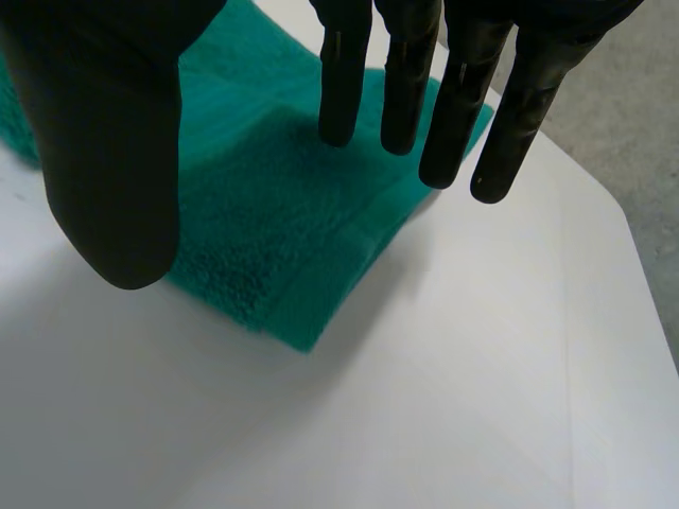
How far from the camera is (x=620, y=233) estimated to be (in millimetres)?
491

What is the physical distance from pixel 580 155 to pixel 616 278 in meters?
0.285

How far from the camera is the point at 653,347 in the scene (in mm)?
334

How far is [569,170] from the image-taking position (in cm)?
54.0

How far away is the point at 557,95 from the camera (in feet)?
1.877

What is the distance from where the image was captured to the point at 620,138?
56.7cm

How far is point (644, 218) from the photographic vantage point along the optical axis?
0.603 m

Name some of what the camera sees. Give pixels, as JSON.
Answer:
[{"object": "towel", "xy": [276, 224]}]

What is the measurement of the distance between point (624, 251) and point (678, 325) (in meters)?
0.333

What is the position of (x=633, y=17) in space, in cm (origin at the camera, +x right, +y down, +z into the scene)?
(36.0, -28.2, 50.0)

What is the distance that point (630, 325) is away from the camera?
33.2 centimetres

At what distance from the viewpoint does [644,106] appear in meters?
0.539

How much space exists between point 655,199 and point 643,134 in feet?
0.324

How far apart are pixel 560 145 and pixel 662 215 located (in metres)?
0.175

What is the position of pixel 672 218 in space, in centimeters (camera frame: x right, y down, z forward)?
(47.9, -4.6, 58.9)
